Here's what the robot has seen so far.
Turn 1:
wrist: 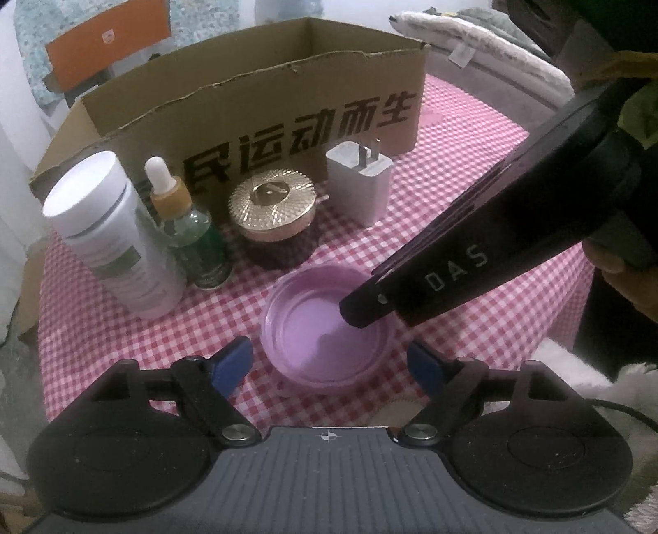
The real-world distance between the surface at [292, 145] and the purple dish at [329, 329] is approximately 13.2 cm.
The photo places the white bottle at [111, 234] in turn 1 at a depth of 12.7 cm.
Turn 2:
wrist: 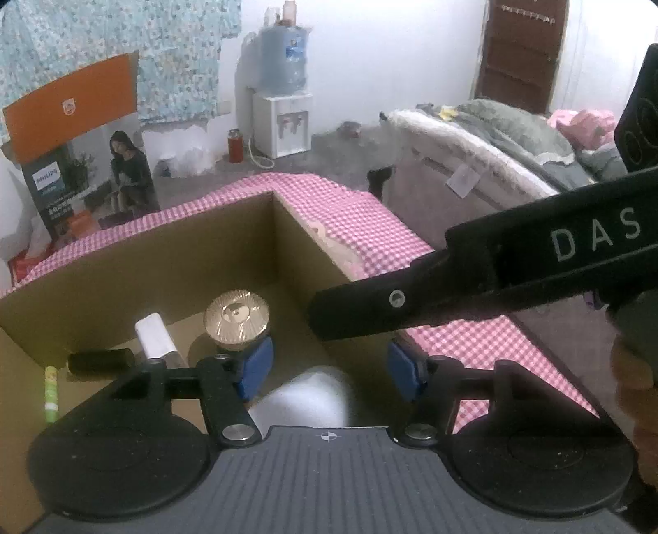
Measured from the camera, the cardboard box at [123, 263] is 21.5 cm away.
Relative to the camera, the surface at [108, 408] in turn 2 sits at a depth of 5.9 cm.
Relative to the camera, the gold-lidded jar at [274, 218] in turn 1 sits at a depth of 17.4 cm.
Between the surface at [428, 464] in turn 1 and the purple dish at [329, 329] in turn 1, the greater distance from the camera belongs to the purple dish at [329, 329] in turn 1.
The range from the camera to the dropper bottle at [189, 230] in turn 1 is 15.8 cm.
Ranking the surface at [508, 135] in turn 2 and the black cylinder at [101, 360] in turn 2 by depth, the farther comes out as the surface at [508, 135] in turn 2.
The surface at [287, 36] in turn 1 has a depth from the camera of 30.8 cm.
